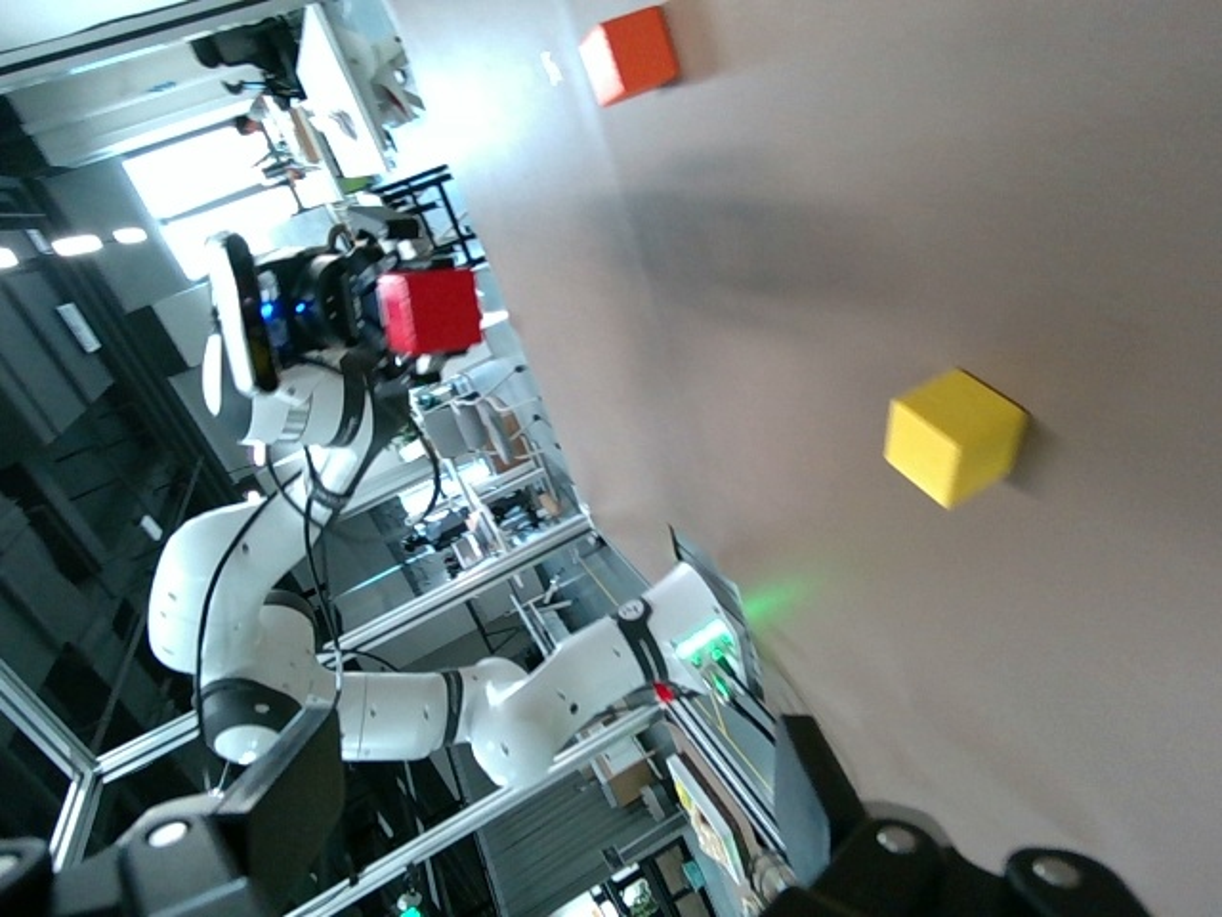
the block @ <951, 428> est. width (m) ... 0.070
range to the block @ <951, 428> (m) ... 0.384
